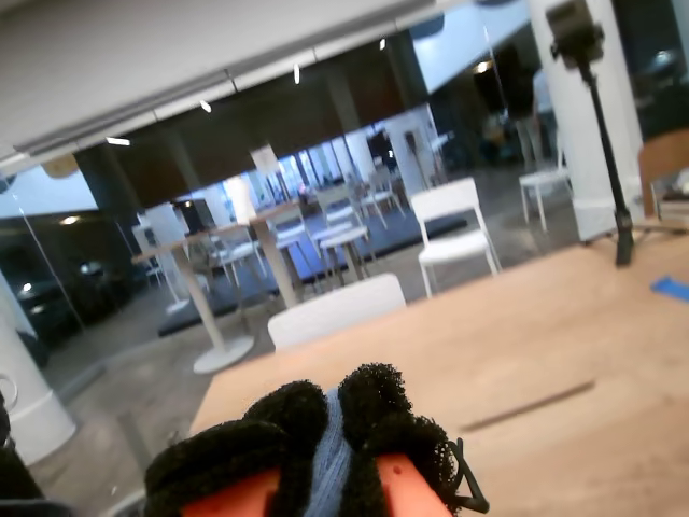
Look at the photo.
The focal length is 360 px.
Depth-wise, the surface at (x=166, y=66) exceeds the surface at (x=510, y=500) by 238 centimetres.
